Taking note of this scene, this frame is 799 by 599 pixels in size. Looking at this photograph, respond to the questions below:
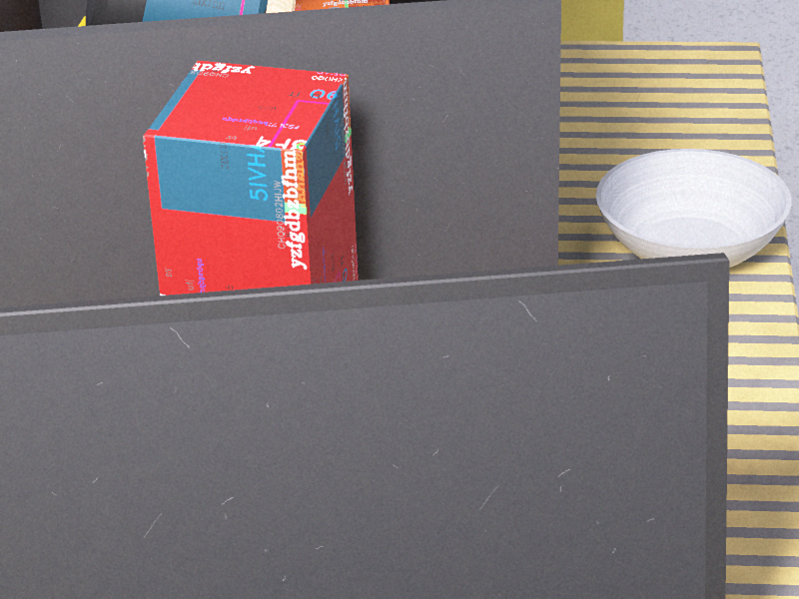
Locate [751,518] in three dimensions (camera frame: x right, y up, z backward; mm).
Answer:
(174, -108, -1057)

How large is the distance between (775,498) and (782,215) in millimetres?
217

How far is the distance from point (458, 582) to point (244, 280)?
184 millimetres

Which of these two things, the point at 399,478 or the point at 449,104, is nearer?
the point at 399,478

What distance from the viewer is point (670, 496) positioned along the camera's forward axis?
35.37 inches

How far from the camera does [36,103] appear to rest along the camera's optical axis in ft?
3.442

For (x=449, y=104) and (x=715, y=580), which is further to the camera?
(x=449, y=104)

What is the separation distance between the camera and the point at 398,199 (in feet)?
3.608

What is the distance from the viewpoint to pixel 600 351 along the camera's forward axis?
871 millimetres

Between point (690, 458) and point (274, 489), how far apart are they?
0.174 meters

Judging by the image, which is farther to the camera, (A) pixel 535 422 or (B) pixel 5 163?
(B) pixel 5 163

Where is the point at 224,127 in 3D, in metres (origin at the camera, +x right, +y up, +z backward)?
(-0.079, 0.078, -0.966)

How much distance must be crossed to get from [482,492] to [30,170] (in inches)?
12.52

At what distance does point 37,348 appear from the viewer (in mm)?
849

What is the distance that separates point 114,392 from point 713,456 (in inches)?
9.83

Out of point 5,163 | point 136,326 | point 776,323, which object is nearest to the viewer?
point 136,326

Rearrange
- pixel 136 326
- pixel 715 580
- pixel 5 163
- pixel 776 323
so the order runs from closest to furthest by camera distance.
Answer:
pixel 136 326
pixel 715 580
pixel 5 163
pixel 776 323

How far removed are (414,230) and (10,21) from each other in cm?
29.9

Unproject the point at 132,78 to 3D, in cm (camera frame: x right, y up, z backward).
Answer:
(-13.1, 10.8, -104.7)

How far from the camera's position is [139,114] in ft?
3.472

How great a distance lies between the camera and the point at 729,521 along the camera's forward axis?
105.6 cm

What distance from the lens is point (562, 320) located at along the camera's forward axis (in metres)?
0.864

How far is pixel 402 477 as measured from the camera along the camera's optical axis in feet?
2.901
